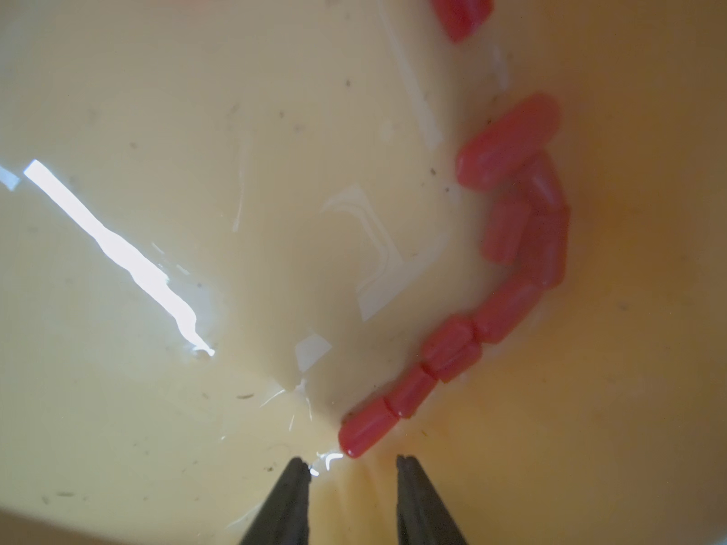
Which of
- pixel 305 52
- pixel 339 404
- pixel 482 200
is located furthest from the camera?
pixel 339 404

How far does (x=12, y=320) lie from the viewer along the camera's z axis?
0.240 feet

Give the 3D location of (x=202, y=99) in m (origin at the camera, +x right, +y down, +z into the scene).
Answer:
(-0.033, -0.033, 0.063)

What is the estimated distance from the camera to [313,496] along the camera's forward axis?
0.113 m

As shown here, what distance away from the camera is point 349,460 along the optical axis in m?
0.112

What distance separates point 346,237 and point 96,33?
0.061m

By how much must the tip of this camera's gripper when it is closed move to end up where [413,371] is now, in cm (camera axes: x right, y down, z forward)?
(1.9, -2.2, 1.3)

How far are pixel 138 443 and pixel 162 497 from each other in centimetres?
2.7

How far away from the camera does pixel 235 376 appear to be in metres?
0.092

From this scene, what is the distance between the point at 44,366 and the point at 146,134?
6.7 cm

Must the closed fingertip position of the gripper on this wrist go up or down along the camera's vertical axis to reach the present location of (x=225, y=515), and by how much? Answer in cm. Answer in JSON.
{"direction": "down", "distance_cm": 3.7}

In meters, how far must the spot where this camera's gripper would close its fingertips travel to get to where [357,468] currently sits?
0.020

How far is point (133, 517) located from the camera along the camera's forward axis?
0.107 m

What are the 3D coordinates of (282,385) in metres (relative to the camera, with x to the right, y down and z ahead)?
(-0.027, 0.035, 0.098)

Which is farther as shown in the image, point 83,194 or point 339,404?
point 339,404

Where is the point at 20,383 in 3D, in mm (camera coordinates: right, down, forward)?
(-93, 28, 79)

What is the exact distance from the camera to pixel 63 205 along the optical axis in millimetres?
67

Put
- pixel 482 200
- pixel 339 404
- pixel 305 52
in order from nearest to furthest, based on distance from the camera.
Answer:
pixel 305 52
pixel 482 200
pixel 339 404

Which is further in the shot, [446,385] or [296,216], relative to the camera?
[446,385]

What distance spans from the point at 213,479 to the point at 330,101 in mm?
123

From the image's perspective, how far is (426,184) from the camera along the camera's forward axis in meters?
0.080

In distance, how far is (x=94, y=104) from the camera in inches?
2.42

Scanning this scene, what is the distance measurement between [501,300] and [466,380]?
2.8cm

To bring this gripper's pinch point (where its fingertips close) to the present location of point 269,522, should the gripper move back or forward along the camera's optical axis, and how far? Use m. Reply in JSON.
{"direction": "back", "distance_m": 0.029}

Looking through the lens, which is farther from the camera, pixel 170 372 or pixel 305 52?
pixel 170 372

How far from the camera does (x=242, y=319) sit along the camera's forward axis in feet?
0.277

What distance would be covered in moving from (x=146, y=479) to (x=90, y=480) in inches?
0.64
